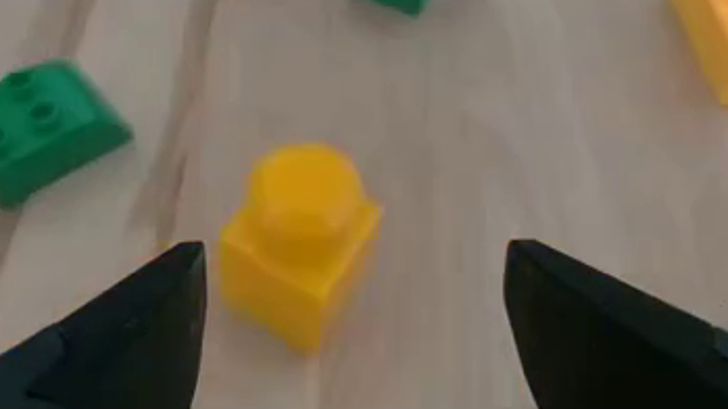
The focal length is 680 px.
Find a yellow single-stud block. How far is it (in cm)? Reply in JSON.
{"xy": [301, 230], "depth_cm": 13.4}
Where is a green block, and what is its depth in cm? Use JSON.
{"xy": [38, 124], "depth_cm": 18.8}
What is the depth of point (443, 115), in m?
0.22
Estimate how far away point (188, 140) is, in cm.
21.2
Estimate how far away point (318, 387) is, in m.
0.17
